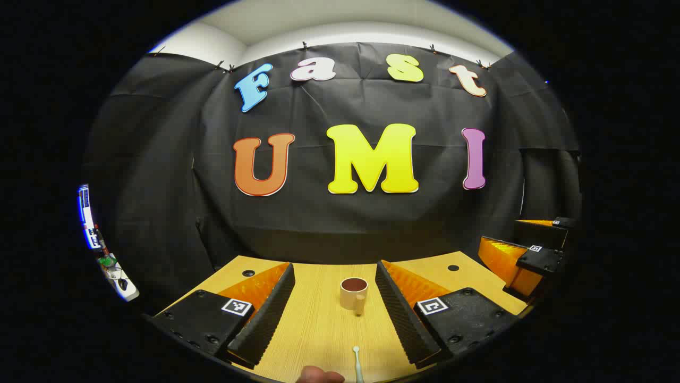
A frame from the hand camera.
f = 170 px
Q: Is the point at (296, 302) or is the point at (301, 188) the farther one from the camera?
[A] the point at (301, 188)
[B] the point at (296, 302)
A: A
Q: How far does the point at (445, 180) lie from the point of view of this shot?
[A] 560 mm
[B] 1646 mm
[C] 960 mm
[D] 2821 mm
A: A
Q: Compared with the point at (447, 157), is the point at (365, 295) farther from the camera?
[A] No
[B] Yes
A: A
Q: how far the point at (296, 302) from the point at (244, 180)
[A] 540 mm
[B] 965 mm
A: A
